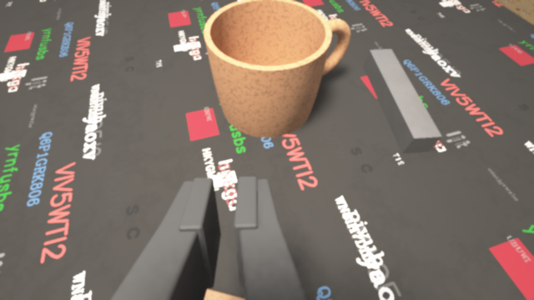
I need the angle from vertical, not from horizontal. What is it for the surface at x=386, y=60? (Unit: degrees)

90

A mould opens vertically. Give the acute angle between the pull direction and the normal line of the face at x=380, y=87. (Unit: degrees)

90

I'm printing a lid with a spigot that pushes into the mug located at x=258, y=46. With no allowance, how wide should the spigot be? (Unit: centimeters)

7.6

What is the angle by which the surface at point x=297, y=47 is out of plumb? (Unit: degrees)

2

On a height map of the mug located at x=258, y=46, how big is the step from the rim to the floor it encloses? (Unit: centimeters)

6.0

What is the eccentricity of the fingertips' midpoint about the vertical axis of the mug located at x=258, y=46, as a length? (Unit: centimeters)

13.3

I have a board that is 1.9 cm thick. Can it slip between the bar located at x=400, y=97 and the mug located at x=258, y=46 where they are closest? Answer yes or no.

yes

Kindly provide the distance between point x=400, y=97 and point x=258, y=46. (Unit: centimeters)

12.4

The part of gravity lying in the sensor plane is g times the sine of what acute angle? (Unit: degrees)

34

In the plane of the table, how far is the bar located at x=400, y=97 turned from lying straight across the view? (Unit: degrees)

85

